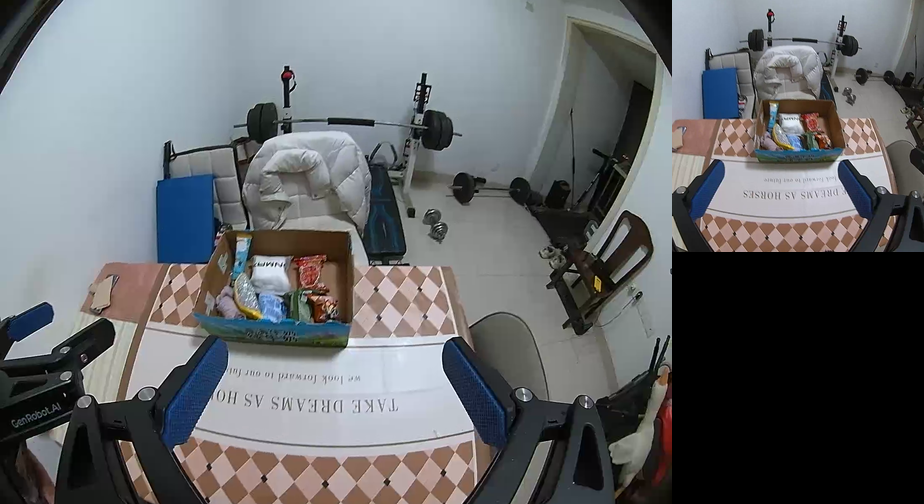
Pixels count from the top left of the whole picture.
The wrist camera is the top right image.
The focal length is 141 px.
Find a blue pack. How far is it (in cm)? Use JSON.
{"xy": [795, 142], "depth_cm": 55.9}
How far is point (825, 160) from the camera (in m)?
0.528
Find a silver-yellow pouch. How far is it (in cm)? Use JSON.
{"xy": [781, 139], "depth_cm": 53.7}
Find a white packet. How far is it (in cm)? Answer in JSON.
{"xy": [790, 122], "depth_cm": 59.5}
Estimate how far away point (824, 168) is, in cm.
52.3
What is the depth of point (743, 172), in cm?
51.6
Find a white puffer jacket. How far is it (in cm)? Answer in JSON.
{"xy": [812, 65], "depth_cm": 107.7}
